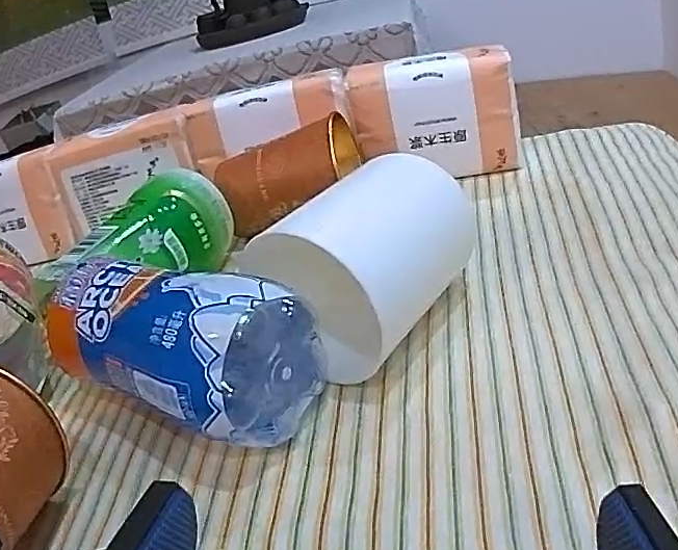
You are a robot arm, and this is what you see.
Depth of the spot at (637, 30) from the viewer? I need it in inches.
The camera is 62.7 inches from the spot at (637, 30).

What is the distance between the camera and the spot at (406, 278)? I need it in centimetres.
Approximately 25.4 centimetres.

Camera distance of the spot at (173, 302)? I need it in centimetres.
Roughly 23.6 centimetres.

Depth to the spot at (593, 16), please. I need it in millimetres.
1594 millimetres, roughly.

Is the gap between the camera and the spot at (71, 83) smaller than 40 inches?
No

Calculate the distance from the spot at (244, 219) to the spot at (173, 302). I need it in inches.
Roughly 6.5 inches in a straight line.

